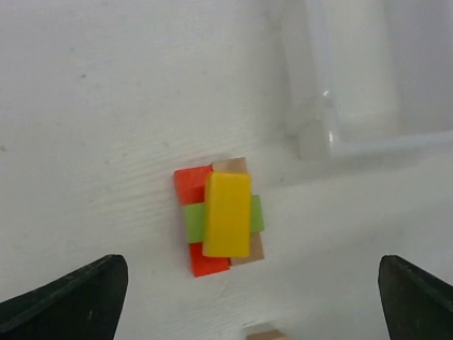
Right or left — which way should the gripper go to back away from the red block at pixel (189, 180)?
Answer:
Right.
As seen in the picture, which way should the gripper move horizontally to close the gap between itself and the lime green bar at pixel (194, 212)?
Answer:
Left.
so is the yellow block at pixel (227, 190) more than 3in from the fingertips in a straight line or what? Return a boolean.
Answer:
True
Would a 13in forward shift leave the gripper's fingertips beyond the red block at pixel (189, 180)? Return a boolean.
Answer:
True
